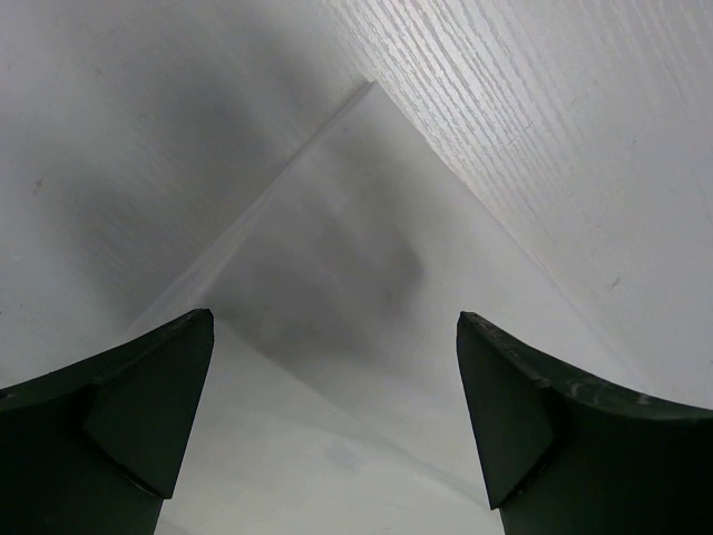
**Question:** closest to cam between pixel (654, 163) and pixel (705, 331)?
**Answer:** Pixel (654, 163)

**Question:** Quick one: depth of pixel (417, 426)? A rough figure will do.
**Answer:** 22 cm

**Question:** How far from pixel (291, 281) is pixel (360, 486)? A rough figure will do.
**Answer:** 13 cm

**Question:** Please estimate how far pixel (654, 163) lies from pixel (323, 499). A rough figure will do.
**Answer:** 23 cm

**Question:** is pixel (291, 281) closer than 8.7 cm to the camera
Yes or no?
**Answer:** No

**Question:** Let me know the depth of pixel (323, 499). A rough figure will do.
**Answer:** 25 cm

